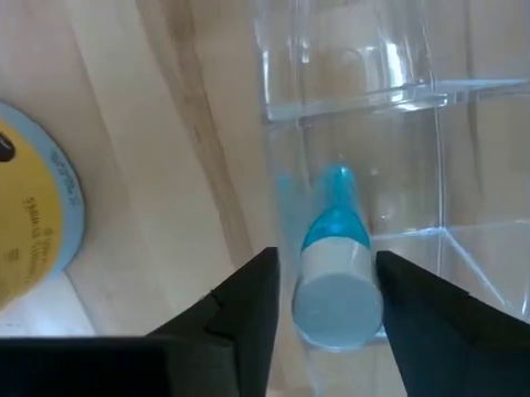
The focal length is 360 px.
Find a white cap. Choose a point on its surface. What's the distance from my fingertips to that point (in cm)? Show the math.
Where the fingertips would meet: at (328, 264), depth ≈ 11.0 cm
White cap: at (334, 298), depth ≈ 8.1 cm
Ahead = object depth - fingertip depth = 8.1 - 11.0 = -2.9 cm
Right of the fingertips ≈ -0.1 cm
Down from the fingertips ≈ 0.3 cm
Distance = sqrt(ahead^2 + right^2 + down^2) = sqrt((-2.9)^2 + (-0.1)^2 + 0.3^2) = 2.9 cm
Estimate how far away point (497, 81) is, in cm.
15.3
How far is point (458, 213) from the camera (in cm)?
17.1
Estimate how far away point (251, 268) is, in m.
0.09
